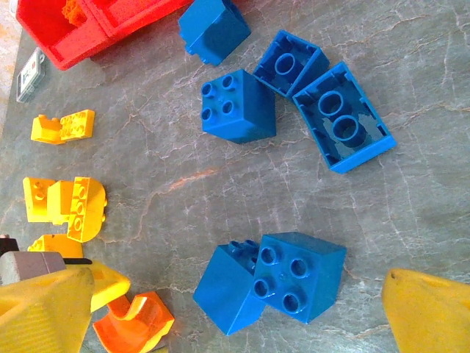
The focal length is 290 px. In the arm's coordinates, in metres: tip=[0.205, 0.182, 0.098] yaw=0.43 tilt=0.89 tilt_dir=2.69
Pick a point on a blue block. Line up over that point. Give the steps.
Blue block: pixel (299, 266)
Going straight down, the gripper lands at: (298, 268)
Error right in the picture: about -0.001 m
Error up in the picture: about 0.000 m
Picture right, in the arm's axes = (cos(yaw), sin(yaw)) = (cos(0.43), sin(0.43)) = (0.909, 0.417)
Picture up, in the arm's axes = (-sin(yaw), cos(yaw)) = (-0.417, 0.909)
Move = error right * picture right + error up * picture up = -0.001 * (0.909, 0.417) + 0.000 * (-0.417, 0.909) = (-0.001, 0.000) m
Target = tip + move = (0.205, 0.182) + (-0.001, 0.000) = (0.204, 0.182) m
Length of the move = sqrt((-0.001)^2 + 0.000^2) = 0.001 m
Already lined up (within 0.02 m)? 0.001 < 0.02, so yes
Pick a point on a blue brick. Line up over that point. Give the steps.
Blue brick: pixel (222, 296)
Going straight down, the gripper lands at: (298, 268)
Error right in the picture: about -0.052 m
Error up in the picture: about -0.020 m
Picture right, in the arm's axes = (cos(yaw), sin(yaw)) = (cos(0.43), sin(0.43)) = (0.909, 0.417)
Picture up, in the arm's axes = (-sin(yaw), cos(yaw)) = (-0.417, 0.909)
Move = error right * picture right + error up * picture up = -0.052 * (0.909, 0.417) + (-0.020) * (-0.417, 0.909) = (-0.039, -0.040) m
Target = tip + move = (0.205, 0.182) + (-0.039, -0.040) = (0.166, 0.142) m
Length of the move = sqrt((-0.039)^2 + (-0.040)^2) = 0.056 m
Already lined up (within 0.02 m)? 0.056 >= 0.02, so no
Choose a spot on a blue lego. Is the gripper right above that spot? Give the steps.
Blue lego: pixel (351, 135)
Going straight down, the gripper lands at: (298, 268)
Error right in the picture: about 0.019 m
Error up in the picture: about 0.064 m
Picture right, in the arm's axes = (cos(yaw), sin(yaw)) = (cos(0.43), sin(0.43)) = (0.909, 0.417)
Picture up, in the arm's axes = (-sin(yaw), cos(yaw)) = (-0.417, 0.909)
Move = error right * picture right + error up * picture up = 0.019 * (0.909, 0.417) + 0.064 * (-0.417, 0.909) = (-0.009, 0.066) m
Target = tip + move = (0.205, 0.182) + (-0.009, 0.066) = (0.196, 0.248) m
Length of the move = sqrt((-0.009)^2 + 0.066^2) = 0.067 m
Lined up (within 0.02 m)? 0.067 >= 0.02, so no
